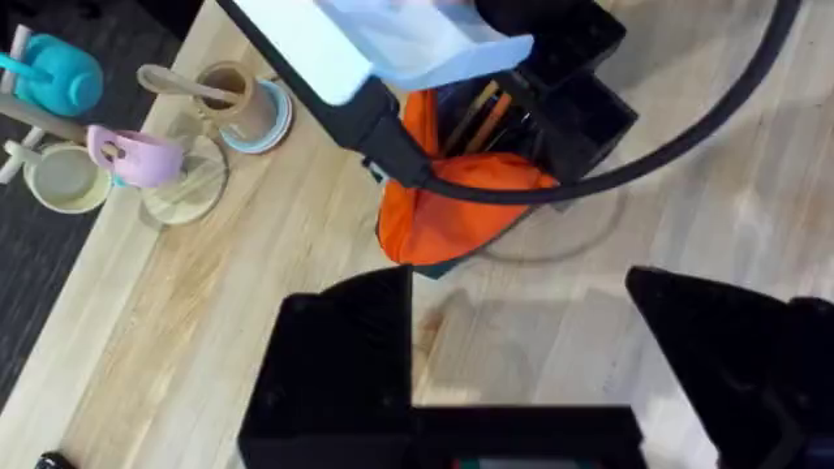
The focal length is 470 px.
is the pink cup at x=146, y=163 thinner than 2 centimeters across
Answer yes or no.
no

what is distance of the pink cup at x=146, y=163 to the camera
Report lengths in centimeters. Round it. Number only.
39

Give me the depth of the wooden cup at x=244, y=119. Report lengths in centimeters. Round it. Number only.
45

